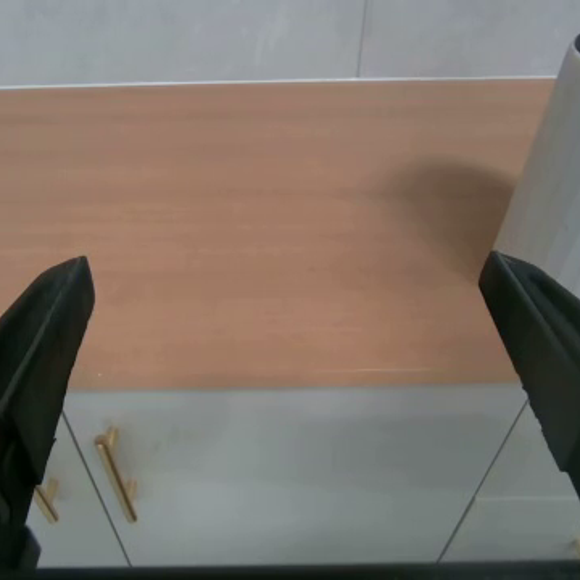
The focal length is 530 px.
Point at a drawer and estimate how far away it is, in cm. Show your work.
Position in the image: (323, 476)
Edge pixels: (95, 480), (483, 472)
Size in the image = sqrt((483 - 95)**2 + (480 - 472)**2) = 388 px
Real size ~ 39.4 cm
Depth = focal length * real size / size in the image = 530 * 39.4 / 388 = 53.8 cm
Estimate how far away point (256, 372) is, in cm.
39.3
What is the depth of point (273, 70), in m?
0.843
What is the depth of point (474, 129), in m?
0.714
